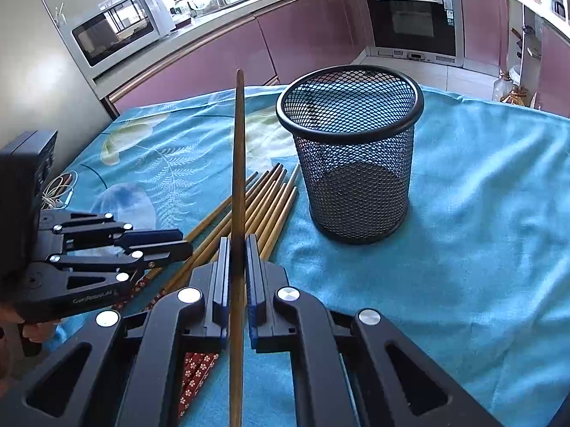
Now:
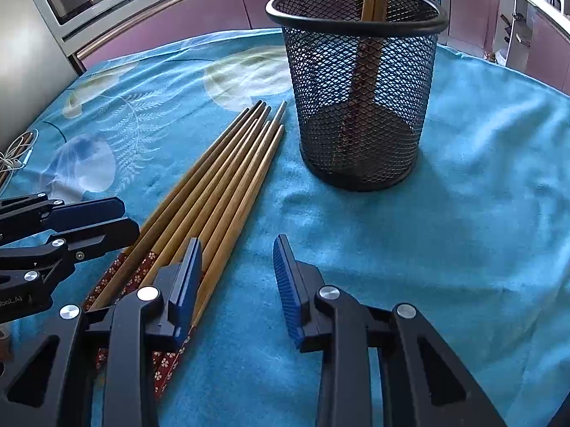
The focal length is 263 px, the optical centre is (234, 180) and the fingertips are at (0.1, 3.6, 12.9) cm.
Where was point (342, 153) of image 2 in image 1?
[338, 216]
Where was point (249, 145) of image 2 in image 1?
[269, 203]
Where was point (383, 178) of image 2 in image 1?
[374, 233]
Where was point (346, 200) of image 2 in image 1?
[343, 252]
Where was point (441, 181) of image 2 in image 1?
[427, 231]
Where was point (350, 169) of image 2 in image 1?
[347, 227]
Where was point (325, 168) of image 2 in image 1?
[327, 226]
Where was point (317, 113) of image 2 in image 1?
[322, 179]
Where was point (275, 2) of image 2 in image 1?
[284, 96]
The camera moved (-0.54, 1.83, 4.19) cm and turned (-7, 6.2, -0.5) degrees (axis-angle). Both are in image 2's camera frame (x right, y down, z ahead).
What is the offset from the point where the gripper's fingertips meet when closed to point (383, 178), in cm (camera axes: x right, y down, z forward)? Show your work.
Match in image 1: (374, 233)
Lens distortion: large, but it mostly cancels out here
With the camera's turn undone = (374, 233) rotated by (7, -6.2, 0.5) degrees = (337, 199)
Disparity in x = 337 − 383 = -46 px
Pixels from centre = 337 − 234 = 103 px
Depth = (focal length × move right − pixels from centre × move ahead) ÷ disparity = (263 × (-0.54) − 103 × 4.19) ÷ (-46) = (-142.02 − 431.57) ÷ (-46) = -573.59 ÷ (-46) = 12.5 cm
Right of the camera ≈ 7.9 cm
Down from the camera ≈ -0.1 cm
From the fingertips = (right, down, depth) − fingertips = (7.9, -0.1, 12.5) − (0.1, 3.6, 12.9) = (7.8, -3.7, -0.4) cm
Would closing now pinch that exact spot? no
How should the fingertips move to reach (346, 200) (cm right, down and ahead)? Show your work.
Match in image 1: (343, 252)
Lens distortion: too large to triangulate
Depth ≈ 13.8 cm
Right of the camera ≈ 6.3 cm
Down from the camera ≈ 1.1 cm
From the fingertips = (right, down, depth) − fingertips = (6.3, 1.1, 13.8) − (0.1, 3.6, 12.9) = (6.2, -2.5, 0.9) cm
Would closing now pinch that exact spot? no
